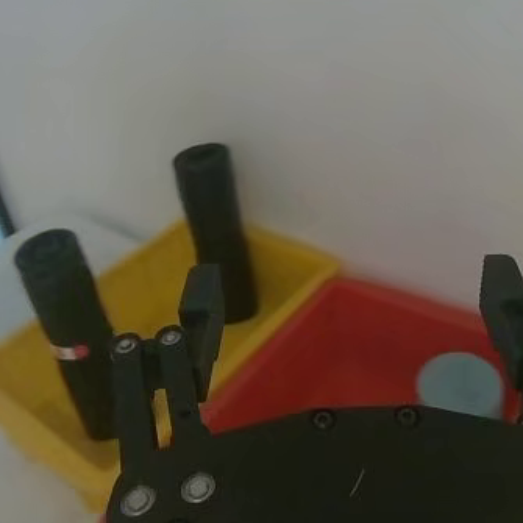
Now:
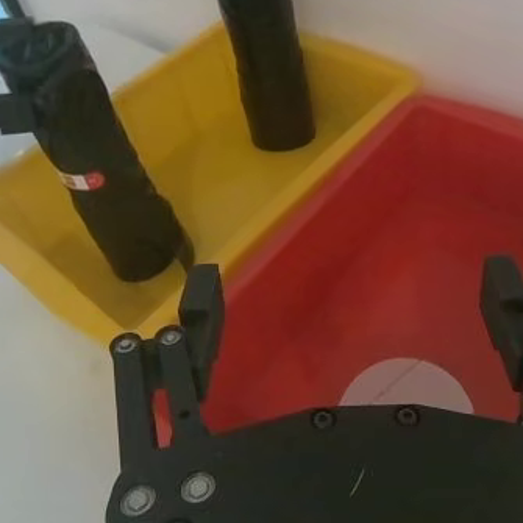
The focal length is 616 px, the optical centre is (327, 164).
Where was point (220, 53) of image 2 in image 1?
[182, 244]
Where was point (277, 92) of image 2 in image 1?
[227, 276]
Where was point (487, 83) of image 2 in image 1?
[388, 267]
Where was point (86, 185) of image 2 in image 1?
[74, 355]
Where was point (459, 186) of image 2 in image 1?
[372, 349]
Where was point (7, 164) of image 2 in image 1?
[4, 340]
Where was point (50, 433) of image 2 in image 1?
out of view
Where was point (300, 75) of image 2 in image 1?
[246, 262]
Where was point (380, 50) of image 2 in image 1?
[308, 241]
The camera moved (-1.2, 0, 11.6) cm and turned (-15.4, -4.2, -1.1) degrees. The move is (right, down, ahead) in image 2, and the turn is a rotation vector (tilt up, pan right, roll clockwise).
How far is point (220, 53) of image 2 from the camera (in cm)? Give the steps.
Match in image 1: (182, 244)
Lens distortion: small
Without the rotation = (182, 244) rotated by (15.4, 4.2, 1.1) degrees = (229, 75)
Shift in y = 75 - 53 = 22 px
Pixels from centre = 75 - 164 = -89 px
Depth = (focal length * move down - pixels from centre * move ahead) / shift = (616 * 0 - (-89) * 11.6) / 22 = (0 - (-1032.4)) / 22 = 1032.4 / 22 = 46.9 cm
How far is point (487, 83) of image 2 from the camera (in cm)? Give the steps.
Match in image 1: (388, 267)
Lens distortion: small
Without the rotation = (388, 267) rotated by (15.4, 4.2, 1.1) degrees = (433, 102)
Shift in x = 433 - 487 = -54 px
Pixels from centre = 433 - 327 = 106 px
Depth = (focal length * move right - pixels from centre * move ahead) / shift = (616 * (-1.2) - 106 * 11.6) / (-54) = (-739.2 - 1229.6) / (-54) = -1968.8 / (-54) = 36.5 cm
